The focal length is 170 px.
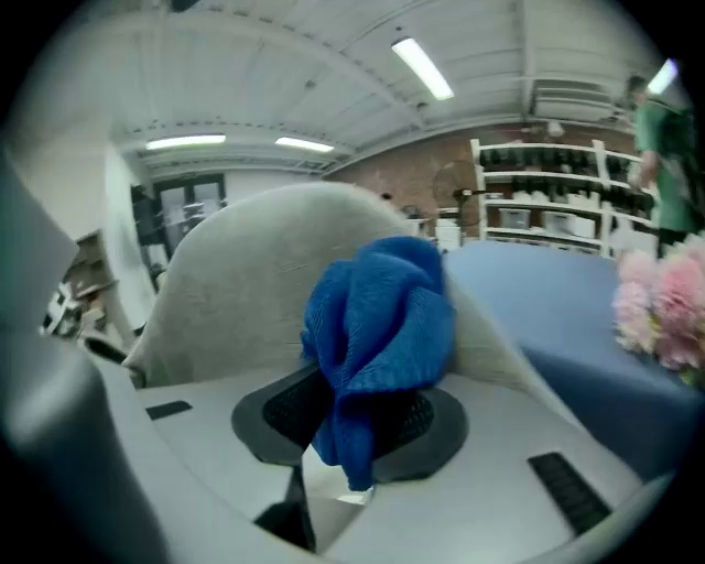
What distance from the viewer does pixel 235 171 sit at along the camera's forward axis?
11.074 ft

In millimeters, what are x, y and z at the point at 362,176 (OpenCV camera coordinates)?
(300, -2820, 4189)

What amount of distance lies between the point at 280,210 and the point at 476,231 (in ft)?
11.44

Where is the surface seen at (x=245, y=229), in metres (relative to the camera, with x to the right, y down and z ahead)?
(-0.103, -0.047, 0.141)

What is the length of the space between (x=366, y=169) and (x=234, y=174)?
3.54 m

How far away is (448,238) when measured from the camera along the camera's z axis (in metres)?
2.75

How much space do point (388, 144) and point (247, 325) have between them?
4638 millimetres

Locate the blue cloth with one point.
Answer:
[380,343]

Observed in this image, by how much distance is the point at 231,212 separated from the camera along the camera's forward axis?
0.14 m

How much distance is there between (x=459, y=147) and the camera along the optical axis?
2406mm

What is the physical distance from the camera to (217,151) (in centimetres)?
239.3

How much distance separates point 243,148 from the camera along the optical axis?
2.71 m

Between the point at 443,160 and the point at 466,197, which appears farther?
the point at 443,160

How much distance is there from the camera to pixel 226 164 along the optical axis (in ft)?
9.76

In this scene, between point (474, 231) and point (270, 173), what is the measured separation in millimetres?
5252

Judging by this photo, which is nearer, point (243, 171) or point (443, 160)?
point (443, 160)

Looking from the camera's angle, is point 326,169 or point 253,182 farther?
point 326,169

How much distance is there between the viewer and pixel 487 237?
90.98 inches
